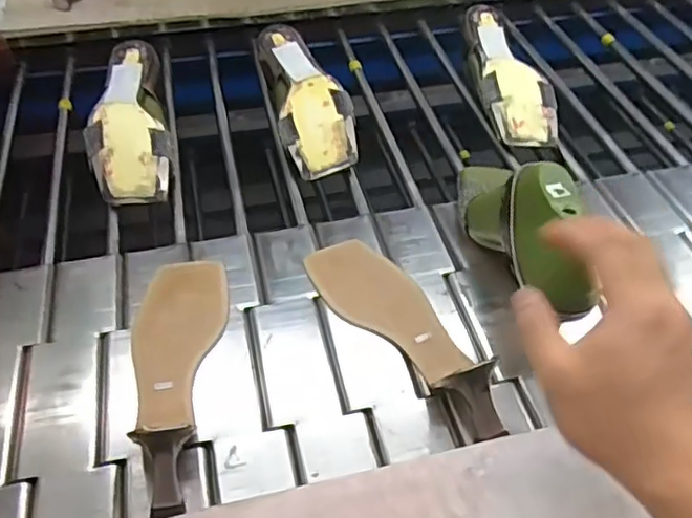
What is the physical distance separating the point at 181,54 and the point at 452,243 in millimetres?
540

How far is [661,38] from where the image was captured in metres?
0.97

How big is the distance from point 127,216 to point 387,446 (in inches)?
25.78

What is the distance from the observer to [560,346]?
0.36 metres

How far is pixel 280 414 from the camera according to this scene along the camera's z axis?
525 millimetres

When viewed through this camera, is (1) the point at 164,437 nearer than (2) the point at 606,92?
Yes

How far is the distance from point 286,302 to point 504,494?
0.868ft

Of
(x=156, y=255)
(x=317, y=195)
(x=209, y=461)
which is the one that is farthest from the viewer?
(x=317, y=195)

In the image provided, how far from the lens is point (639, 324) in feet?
1.12

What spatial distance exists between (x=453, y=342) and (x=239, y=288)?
7.96 inches

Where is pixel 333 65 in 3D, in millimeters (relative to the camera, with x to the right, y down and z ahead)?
(-18, -291, 985)

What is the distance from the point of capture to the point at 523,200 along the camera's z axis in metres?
0.55

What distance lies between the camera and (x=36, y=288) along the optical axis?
1.986 ft

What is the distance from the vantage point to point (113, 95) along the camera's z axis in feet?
2.37

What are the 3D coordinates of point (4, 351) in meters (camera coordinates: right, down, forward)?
(-0.293, 0.080, 0.559)

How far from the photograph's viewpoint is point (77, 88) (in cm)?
85.1

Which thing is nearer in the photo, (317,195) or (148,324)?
(148,324)

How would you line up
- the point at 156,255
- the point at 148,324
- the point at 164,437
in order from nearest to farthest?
the point at 164,437
the point at 148,324
the point at 156,255

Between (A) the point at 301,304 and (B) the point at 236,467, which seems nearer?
(B) the point at 236,467

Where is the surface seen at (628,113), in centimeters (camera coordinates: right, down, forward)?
(37.6, -19.3, 87.7)

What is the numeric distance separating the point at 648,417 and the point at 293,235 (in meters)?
0.41

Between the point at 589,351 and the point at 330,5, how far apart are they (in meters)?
0.73

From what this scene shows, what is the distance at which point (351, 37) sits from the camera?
0.99 meters
